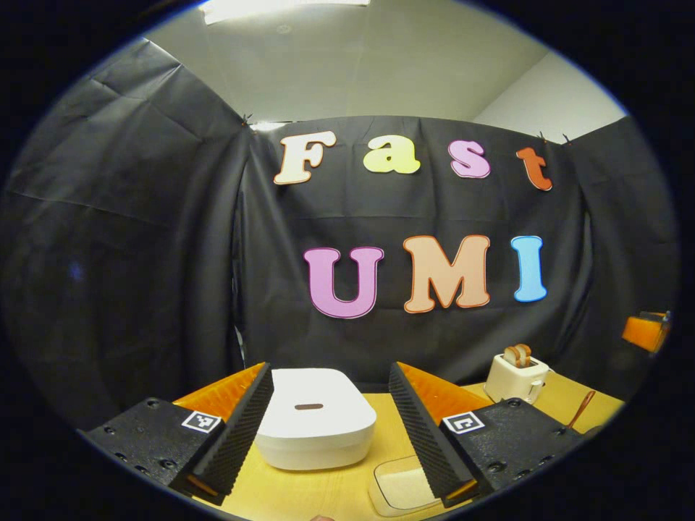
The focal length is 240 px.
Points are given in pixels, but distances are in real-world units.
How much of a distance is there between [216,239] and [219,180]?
11.03 inches

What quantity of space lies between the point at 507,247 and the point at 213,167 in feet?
3.90

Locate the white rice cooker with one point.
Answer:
(314, 427)

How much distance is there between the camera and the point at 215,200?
0.76m

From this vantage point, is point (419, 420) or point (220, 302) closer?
point (419, 420)

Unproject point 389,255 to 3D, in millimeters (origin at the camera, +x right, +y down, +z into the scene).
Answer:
(149, -19, 800)

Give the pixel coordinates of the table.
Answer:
(305, 492)

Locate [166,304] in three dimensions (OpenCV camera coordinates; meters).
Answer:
(-0.523, 0.144, 0.512)

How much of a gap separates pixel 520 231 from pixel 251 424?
3.335 ft

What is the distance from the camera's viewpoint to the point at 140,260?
415 mm

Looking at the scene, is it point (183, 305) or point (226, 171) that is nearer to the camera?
point (183, 305)

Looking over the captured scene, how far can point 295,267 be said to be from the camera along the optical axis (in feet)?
2.83

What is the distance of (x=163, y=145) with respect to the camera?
423 mm

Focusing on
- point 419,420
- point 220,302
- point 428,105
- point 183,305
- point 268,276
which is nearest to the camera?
point 419,420

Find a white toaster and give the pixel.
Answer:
[515,378]

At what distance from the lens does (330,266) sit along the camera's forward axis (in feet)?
2.75

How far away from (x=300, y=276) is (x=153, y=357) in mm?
616

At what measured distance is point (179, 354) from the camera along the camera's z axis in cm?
53.1

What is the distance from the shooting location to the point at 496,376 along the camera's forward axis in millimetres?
500

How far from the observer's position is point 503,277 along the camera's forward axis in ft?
2.41
